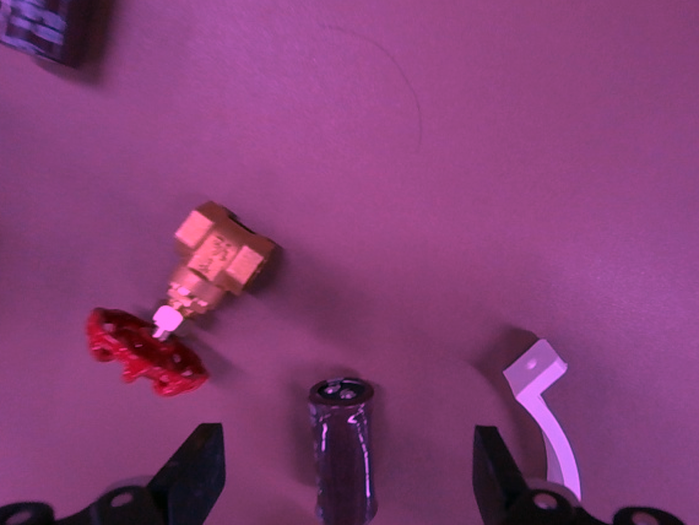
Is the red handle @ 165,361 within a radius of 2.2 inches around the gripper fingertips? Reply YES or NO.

NO.

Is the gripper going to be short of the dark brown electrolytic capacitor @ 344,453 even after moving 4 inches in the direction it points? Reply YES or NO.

NO.

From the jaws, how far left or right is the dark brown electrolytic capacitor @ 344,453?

Left: 0.2 inches.

